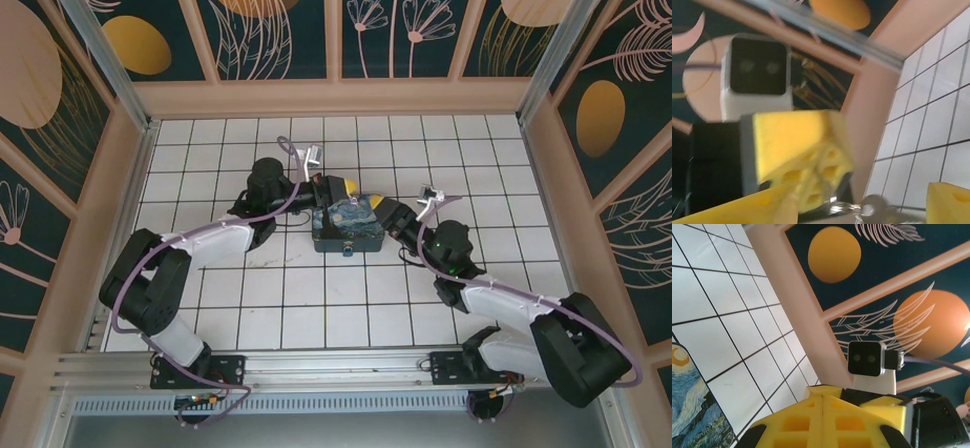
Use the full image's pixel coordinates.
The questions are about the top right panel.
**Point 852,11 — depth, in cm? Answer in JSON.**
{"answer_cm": 78.7}

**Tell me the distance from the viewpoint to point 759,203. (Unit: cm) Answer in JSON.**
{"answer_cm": 8.2}

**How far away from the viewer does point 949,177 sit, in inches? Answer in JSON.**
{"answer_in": 16.5}

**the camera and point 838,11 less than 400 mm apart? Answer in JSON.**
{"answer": false}

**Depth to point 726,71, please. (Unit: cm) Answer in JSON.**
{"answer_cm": 21.0}

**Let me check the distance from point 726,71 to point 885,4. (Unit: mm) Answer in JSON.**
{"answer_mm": 594}

